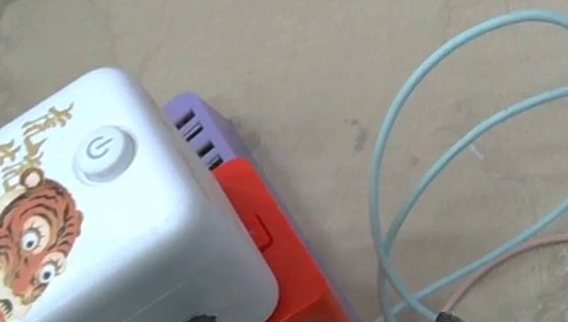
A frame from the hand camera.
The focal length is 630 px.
how far away is the surface at (436,25) from the surface at (155,321)
(in centimetres)
Answer: About 21.3 cm.
distance the surface at (247,90) and the surface at (435,99)
(in centimetres)
Answer: About 10.1 cm.
At what distance from the camera does the surface at (68,180) appear in centimetres?
Answer: About 13.8 cm.
I'd like the distance from the camera to the surface at (435,99). (in centimetres)
Answer: About 28.2 cm.
Find the depth of the surface at (155,321). (in centimetres)
Answer: About 13.6 cm.
How far is the surface at (436,25) from where the picture was taken in centimetres?
Answer: About 29.7 cm.
